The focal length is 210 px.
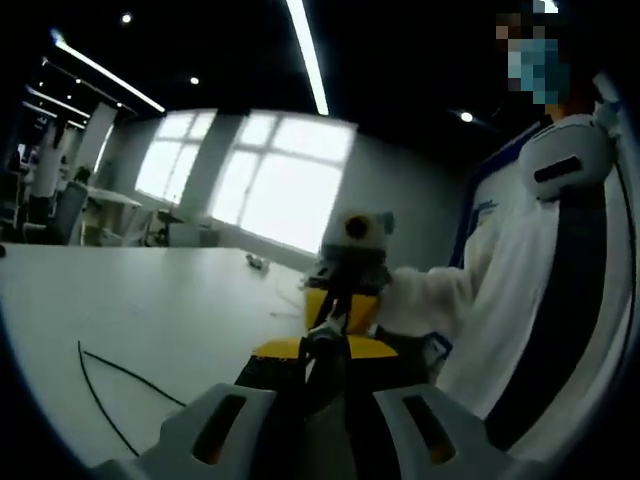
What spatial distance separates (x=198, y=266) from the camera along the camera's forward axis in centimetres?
112.4

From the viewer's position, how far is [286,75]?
205.3 centimetres

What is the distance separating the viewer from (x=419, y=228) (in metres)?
2.329

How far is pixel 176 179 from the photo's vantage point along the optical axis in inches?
107.56

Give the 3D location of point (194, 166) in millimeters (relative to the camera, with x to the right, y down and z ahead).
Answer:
(-1979, -1171, 2682)

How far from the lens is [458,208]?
226.2cm

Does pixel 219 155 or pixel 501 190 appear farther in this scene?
pixel 219 155

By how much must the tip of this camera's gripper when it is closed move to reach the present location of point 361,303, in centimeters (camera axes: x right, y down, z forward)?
(2.9, -0.6, 5.9)

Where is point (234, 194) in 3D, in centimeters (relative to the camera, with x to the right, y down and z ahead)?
(-120.7, -65.5, 266.5)

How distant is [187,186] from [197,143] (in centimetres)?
72.9

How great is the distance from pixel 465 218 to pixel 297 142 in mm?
2307

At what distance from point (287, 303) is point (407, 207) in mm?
1879

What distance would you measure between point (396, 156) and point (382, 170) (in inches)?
10.82

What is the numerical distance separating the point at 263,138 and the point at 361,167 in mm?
1410

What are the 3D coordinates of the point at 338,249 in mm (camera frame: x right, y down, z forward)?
(18, 8, 253)

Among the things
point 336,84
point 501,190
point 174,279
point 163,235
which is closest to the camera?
point 174,279

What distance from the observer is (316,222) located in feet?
8.301

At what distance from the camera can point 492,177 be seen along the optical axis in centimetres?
165.3

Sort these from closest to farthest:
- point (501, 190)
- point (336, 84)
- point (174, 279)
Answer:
point (174, 279) < point (501, 190) < point (336, 84)

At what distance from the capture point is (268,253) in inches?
101.68

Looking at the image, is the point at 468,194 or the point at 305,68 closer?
the point at 305,68

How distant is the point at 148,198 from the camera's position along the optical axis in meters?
2.789

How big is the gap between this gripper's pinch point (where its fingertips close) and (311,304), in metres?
0.061

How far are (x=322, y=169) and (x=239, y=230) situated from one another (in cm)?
132.5

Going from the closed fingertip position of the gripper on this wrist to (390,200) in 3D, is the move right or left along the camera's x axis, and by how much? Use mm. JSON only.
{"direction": "right", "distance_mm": 790}

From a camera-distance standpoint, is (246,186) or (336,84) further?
(246,186)

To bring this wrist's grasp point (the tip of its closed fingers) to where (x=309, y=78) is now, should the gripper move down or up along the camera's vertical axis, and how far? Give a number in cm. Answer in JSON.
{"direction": "up", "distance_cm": 161.5}
